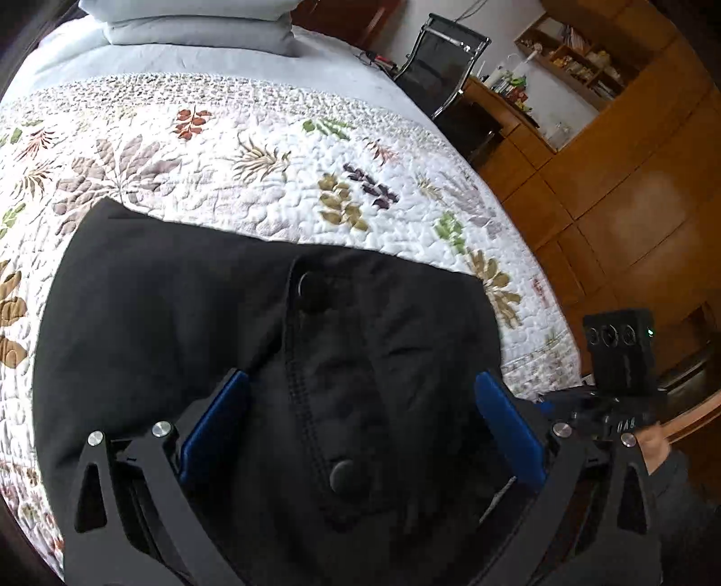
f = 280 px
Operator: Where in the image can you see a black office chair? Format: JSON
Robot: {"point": [442, 67]}
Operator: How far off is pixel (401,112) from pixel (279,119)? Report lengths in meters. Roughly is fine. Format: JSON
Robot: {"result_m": 0.46}
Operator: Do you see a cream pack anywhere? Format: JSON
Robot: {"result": false}
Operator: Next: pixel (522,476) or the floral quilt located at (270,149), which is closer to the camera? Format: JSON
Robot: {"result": "pixel (522,476)"}
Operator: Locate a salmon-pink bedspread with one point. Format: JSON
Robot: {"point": null}
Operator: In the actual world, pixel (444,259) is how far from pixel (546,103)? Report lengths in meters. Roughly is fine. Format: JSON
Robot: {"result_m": 2.40}
